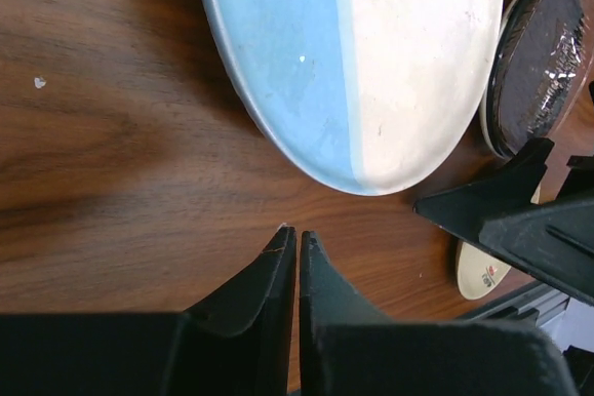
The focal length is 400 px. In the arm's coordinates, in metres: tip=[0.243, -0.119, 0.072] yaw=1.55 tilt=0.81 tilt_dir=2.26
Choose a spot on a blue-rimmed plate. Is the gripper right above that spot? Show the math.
Blue-rimmed plate: at (356, 28)
Spot straight below the gripper: (220, 185)
Error right in the image ≈ 0.070 m
Error up in the image ≈ 0.073 m
Image right, in the arm's axes = (cos(yaw), sin(yaw)) = (cos(1.55), sin(1.55)) = (0.021, 1.000)
Image up, in the arm's axes = (-sin(yaw), cos(yaw)) = (-1.000, 0.021)
Move = error right × image right + error up × image up = 0.070 × (0.021, 1.000) + 0.073 × (-1.000, 0.021) = (-0.072, 0.072) m
New position = tip + move = (0.243, -0.119) + (-0.072, 0.072) = (0.171, -0.047) m
Distance to move = √((-0.072)² + 0.072²) = 0.102 m
Lined up (within 0.02 m)? 0.102 ≥ 0.02, so no
